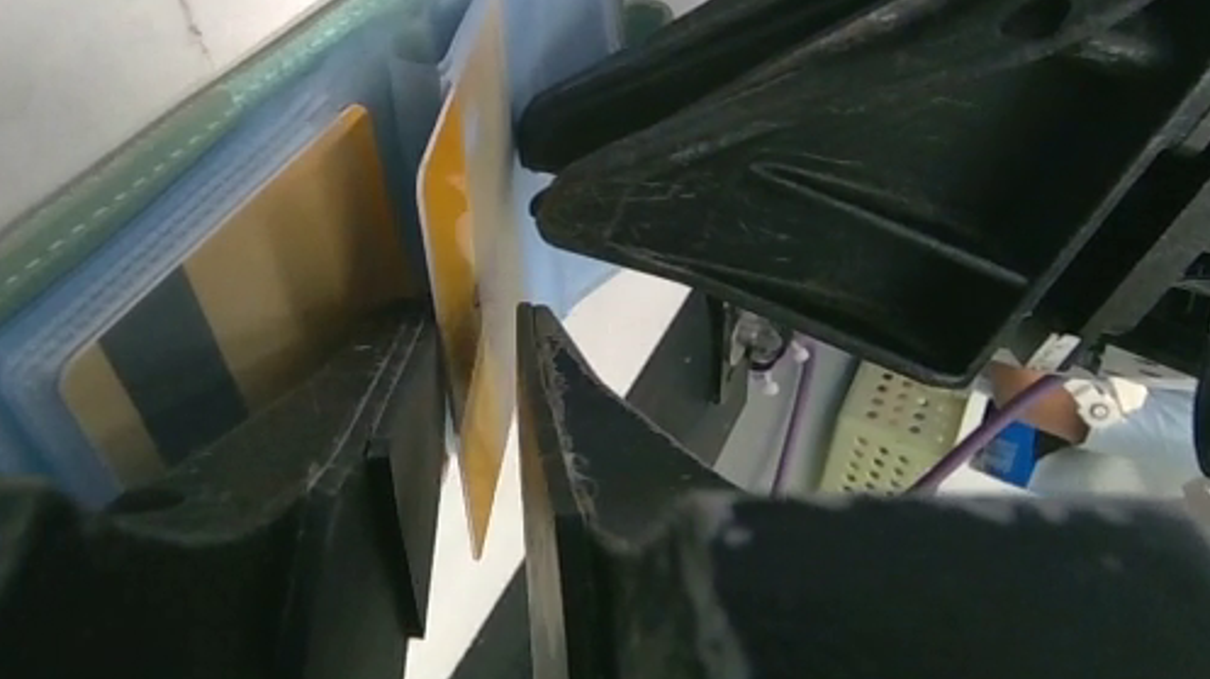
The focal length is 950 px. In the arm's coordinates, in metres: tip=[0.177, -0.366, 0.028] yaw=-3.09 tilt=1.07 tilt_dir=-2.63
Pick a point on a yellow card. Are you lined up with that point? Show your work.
Yellow card: at (463, 174)
Where the gripper would land if lowered straight down: (473, 302)
Offset right in the image ~ -0.001 m
Offset up in the image ~ 0.023 m
Image right, in the arm's axes = (cos(yaw), sin(yaw)) = (cos(-3.09), sin(-3.09)) = (-0.999, -0.052)
Image up, in the arm's axes = (-sin(yaw), cos(yaw)) = (0.052, -0.999)
Move = offset right * image right + offset up * image up = -0.001 * (-0.999, -0.052) + 0.023 * (0.052, -0.999) = (0.002, -0.023) m
New position = tip + move = (0.177, -0.366) + (0.002, -0.023) = (0.179, -0.389) m
Distance to move = sqrt(0.002**2 + (-0.023)**2) = 0.023 m
Lined up (within 0.02 m)? 0.023 >= 0.02, so no
